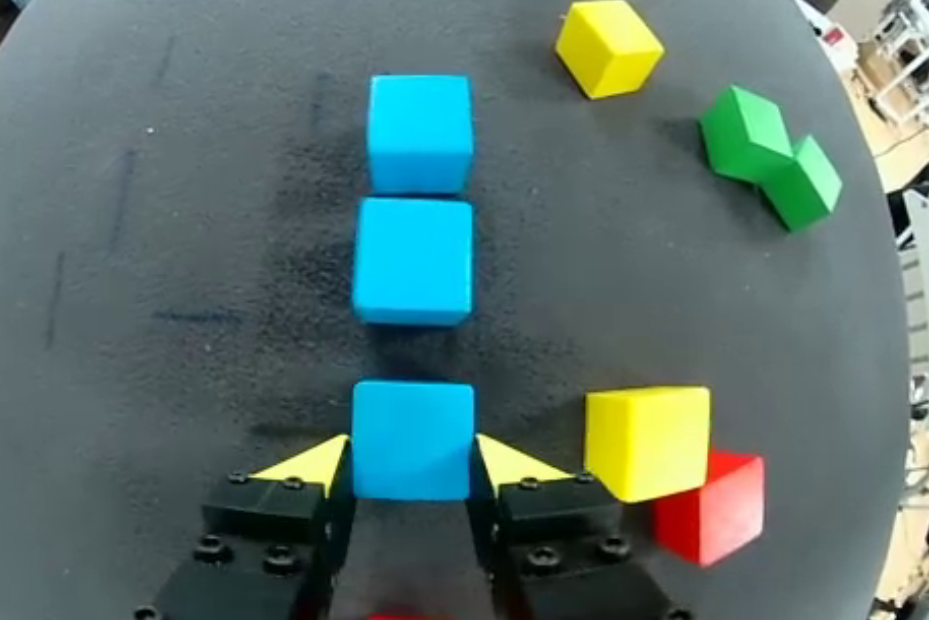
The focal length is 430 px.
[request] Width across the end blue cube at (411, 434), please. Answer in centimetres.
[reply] Something like 3.0 cm.
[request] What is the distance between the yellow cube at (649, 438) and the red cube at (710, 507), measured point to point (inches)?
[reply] Best guess: 1.5 in.
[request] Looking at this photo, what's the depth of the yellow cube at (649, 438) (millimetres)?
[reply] I'd estimate 100 mm.
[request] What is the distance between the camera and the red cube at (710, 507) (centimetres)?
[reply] The red cube at (710, 507) sits about 9.4 cm away.
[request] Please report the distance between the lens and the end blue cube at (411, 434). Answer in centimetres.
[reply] Somewhere near 10.1 cm.
